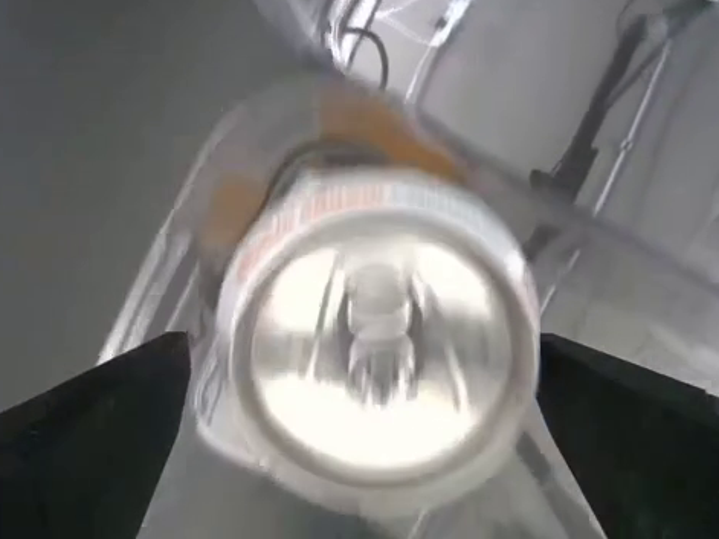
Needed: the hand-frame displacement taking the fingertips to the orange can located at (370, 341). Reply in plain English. About 0.002 m left, 0.013 m up and 0.017 m back.
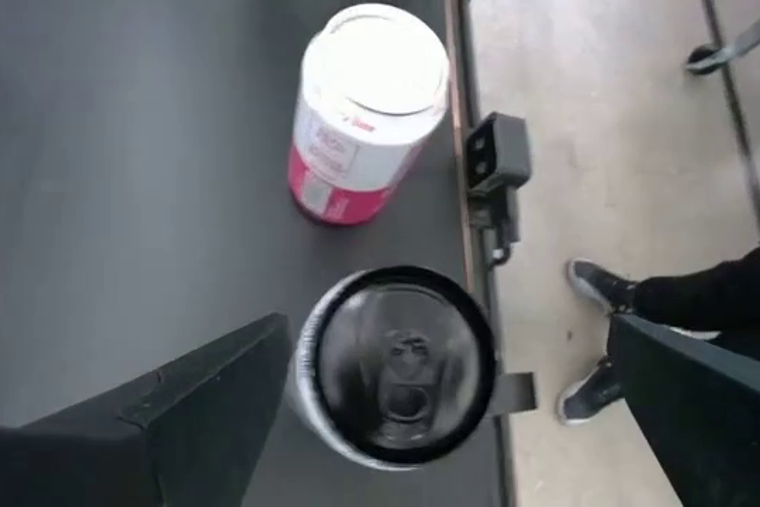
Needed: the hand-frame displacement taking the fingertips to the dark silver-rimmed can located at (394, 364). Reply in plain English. About 0.015 m left, 0.008 m down and 0.001 m forward.
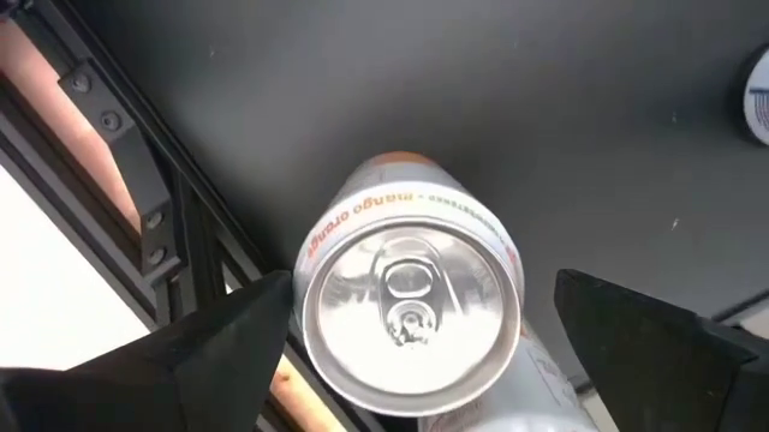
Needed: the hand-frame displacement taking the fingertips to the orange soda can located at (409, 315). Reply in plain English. About 0.005 m left, 0.000 m down and 0.013 m back.
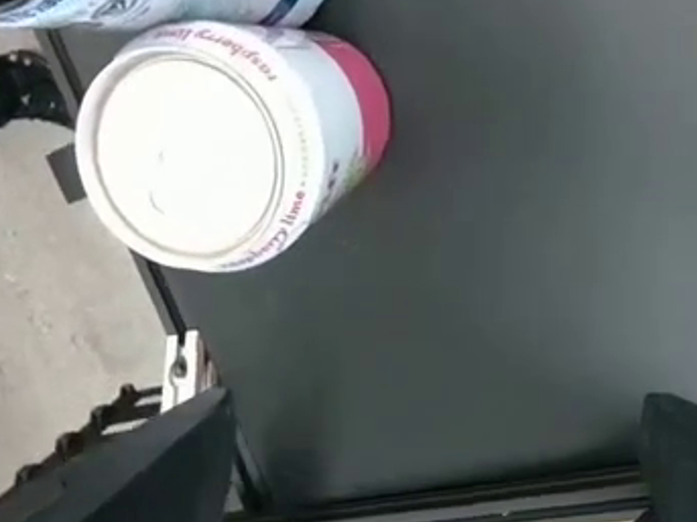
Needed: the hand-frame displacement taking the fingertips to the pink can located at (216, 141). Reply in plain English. About 0.050 m left, 0.035 m up and 0.070 m forward.
